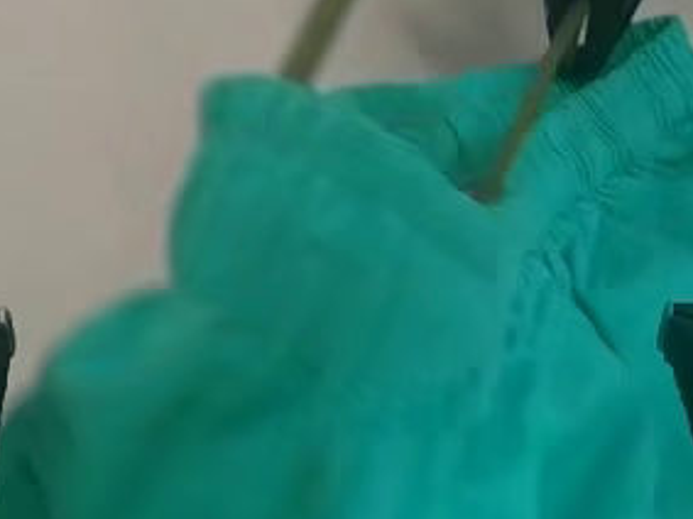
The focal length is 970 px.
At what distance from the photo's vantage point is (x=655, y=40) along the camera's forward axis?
0.28m

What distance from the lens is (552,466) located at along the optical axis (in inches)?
8.50

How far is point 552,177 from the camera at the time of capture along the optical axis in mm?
264

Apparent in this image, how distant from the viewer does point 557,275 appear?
247 mm

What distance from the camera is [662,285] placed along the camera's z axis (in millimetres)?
247
